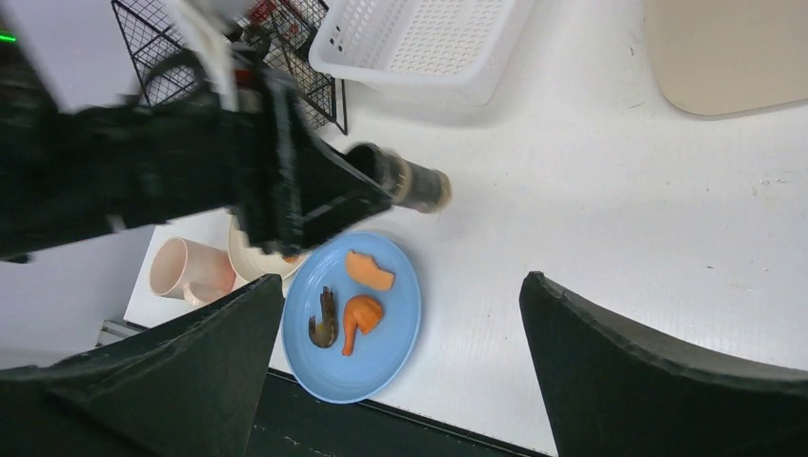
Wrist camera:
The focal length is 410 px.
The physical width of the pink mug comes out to 12 cm.
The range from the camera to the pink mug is 56 cm.
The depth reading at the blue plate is 48 cm.
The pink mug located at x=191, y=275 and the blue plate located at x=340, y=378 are 26 cm apart.
